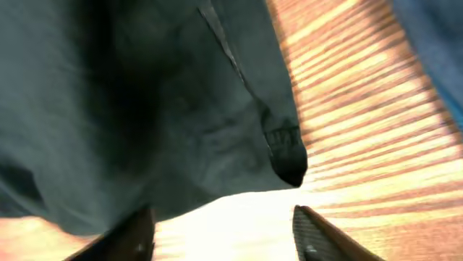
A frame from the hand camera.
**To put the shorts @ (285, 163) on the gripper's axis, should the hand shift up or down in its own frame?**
down

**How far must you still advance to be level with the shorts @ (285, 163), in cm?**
7.1

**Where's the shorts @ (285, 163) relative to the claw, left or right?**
right

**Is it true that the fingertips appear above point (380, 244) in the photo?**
yes

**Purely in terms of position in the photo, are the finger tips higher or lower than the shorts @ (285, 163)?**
lower

